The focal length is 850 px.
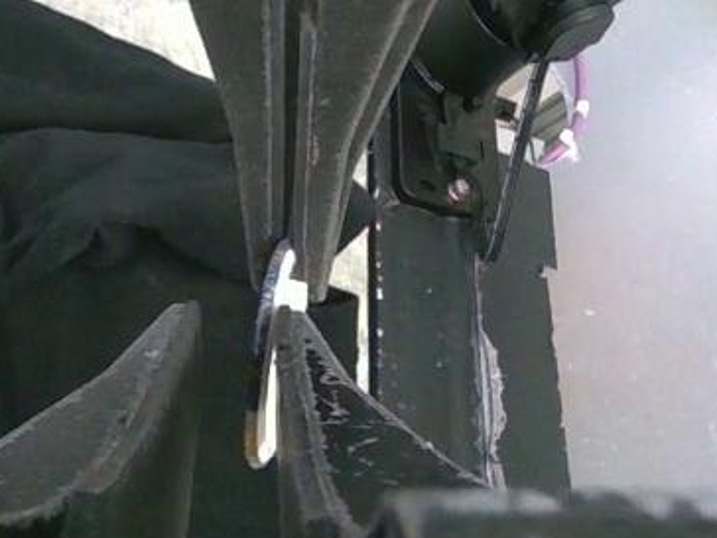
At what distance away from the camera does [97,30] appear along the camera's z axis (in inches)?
15.60

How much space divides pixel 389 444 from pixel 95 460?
0.094ft

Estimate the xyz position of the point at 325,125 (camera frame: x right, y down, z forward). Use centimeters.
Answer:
(-0.6, -2.4, 14.3)

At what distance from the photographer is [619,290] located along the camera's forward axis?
21.09 inches

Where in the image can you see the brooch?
[270,369]

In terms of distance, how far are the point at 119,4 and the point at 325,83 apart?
318mm

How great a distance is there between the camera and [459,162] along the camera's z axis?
0.489m

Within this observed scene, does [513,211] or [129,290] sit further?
[513,211]

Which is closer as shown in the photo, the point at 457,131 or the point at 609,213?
the point at 457,131

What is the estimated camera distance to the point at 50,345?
0.336 meters

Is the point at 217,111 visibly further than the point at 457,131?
No

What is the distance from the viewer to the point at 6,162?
29.9 centimetres

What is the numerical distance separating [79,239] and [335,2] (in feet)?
0.496

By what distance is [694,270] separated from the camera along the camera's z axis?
583 mm

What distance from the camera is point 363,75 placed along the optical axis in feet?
0.450

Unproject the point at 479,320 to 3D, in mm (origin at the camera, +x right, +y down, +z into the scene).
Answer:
(63, 27, 465)

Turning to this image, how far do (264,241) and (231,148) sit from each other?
8.45 inches

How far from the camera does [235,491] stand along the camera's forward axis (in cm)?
35.9
